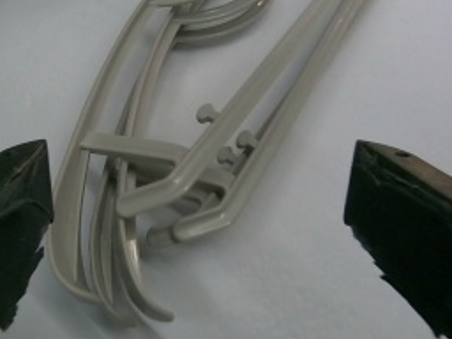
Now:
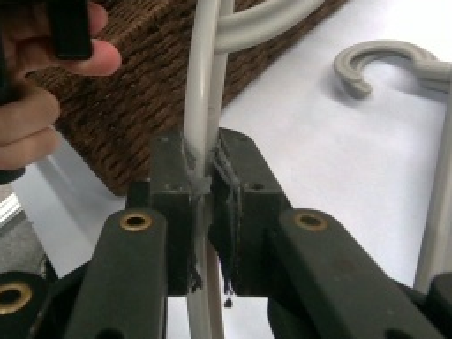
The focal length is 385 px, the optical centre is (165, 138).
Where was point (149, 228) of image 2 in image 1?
on the gripper
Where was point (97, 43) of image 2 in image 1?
out of view
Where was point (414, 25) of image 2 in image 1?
out of view
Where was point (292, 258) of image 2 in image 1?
on the gripper
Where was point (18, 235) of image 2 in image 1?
out of view
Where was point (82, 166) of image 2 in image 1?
out of view
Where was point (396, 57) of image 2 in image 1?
out of view
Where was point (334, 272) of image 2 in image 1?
on the gripper
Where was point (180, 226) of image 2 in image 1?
on the gripper
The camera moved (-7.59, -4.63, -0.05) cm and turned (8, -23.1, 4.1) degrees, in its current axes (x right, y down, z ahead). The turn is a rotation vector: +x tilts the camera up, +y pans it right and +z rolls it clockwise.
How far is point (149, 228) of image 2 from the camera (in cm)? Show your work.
Same point in image 1: it moves with the camera, so can't triangulate
Depth ≈ 6.6 cm
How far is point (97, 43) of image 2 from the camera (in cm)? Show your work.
Same point in image 1: out of view, so can't triangulate
Depth ≈ 19.6 cm
